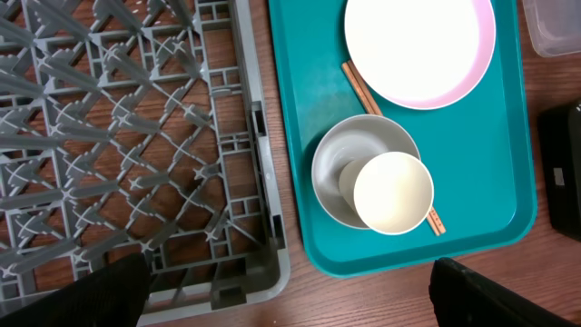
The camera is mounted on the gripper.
the white cup seen at <386, 183> side relative to gripper (left/right)	Right.
